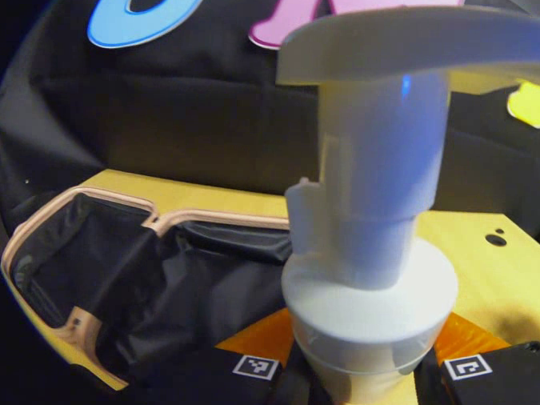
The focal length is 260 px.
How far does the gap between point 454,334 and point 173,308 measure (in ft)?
0.923

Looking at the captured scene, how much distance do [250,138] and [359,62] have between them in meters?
0.451

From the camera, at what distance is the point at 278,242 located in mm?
340

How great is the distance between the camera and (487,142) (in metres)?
0.379

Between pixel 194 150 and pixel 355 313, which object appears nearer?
pixel 355 313

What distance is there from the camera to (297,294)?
7.3 cm

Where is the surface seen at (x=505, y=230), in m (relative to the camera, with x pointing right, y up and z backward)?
(0.540, -0.095, -0.422)

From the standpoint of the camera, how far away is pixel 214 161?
527 mm

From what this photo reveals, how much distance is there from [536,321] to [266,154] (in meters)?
0.580

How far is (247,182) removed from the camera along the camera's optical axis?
553mm

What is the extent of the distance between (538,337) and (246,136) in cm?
62.1

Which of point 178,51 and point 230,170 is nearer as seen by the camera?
point 178,51

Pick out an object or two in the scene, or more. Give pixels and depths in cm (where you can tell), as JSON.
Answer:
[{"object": "pink-edged suitcase", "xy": [94, 265]}, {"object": "white pump bottle", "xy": [373, 273], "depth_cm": 6.0}]

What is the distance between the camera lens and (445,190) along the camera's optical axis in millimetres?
480

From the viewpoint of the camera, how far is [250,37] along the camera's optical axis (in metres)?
0.340

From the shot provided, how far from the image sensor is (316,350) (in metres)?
0.074

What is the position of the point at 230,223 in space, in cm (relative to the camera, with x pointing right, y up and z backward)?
(-5.7, -3.3, -36.3)
